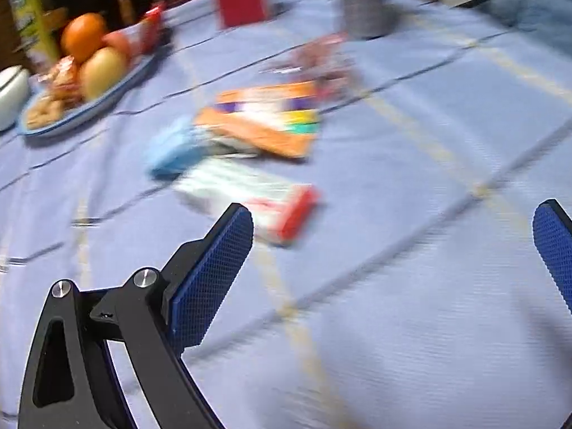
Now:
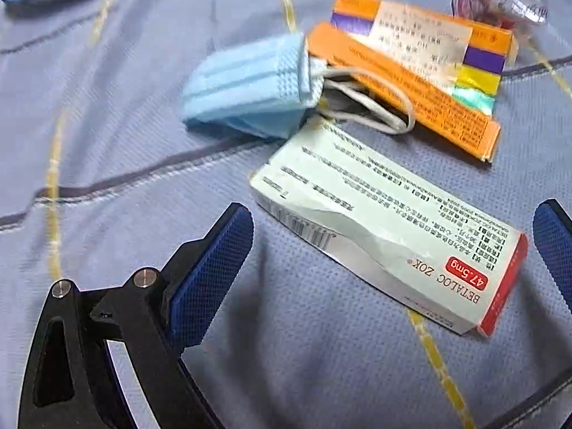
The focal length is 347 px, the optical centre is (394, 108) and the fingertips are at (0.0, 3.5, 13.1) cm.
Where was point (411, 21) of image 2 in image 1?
[259, 95]
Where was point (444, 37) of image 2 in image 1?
[279, 98]
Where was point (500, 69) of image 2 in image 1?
[318, 106]
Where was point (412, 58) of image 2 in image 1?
[260, 115]
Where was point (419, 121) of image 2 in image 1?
[260, 145]
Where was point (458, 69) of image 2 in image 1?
[289, 114]
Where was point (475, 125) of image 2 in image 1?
[297, 142]
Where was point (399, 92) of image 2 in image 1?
[245, 133]
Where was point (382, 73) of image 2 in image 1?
[239, 127]
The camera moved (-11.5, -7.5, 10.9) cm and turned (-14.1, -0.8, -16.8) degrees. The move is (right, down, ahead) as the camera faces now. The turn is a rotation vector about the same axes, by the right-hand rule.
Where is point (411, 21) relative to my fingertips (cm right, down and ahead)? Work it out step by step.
In image 1: (259, 95)
Lens distortion: too large to triangulate
Depth ≈ 19.2 cm
Right of the camera = (x - centre x) * depth / focal length = (411 - 394) * 19.2 / 347 = 0.9 cm
Down from the camera = (y - centre y) * depth / focal length = (21 - 108) * 19.2 / 347 = -4.8 cm
From the fingertips = (right, down, depth) - fingertips = (0.9, -4.8, 19.2) - (0.0, 3.5, 13.1) = (0.9, -8.3, 6.1) cm
Between the fingers? no
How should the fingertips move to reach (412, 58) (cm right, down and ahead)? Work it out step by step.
In image 1: (260, 115)
Lens distortion: too large to triangulate
Depth ≈ 19.2 cm
Right of the camera = (x - centre x) * depth / focal length = (412 - 394) * 19.2 / 347 = 1.0 cm
Down from the camera = (y - centre y) * depth / focal length = (58 - 108) * 19.2 / 347 = -2.8 cm
From the fingertips = (right, down, depth) - fingertips = (1.0, -2.8, 19.2) - (0.0, 3.5, 13.1) = (1.0, -6.3, 6.1) cm
Between the fingers? no
